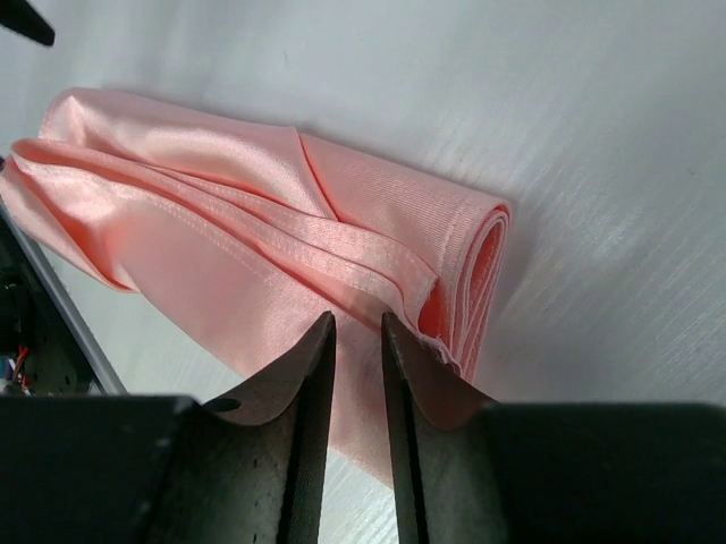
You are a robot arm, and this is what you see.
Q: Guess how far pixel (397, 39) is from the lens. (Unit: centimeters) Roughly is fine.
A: Approximately 14 cm.
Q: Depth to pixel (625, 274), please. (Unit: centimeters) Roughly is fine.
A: Approximately 11 cm.
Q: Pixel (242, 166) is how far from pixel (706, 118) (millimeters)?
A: Approximately 145 mm.
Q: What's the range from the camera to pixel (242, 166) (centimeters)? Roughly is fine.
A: Approximately 17 cm.
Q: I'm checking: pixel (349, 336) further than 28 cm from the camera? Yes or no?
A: No.
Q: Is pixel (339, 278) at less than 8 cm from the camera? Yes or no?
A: No.
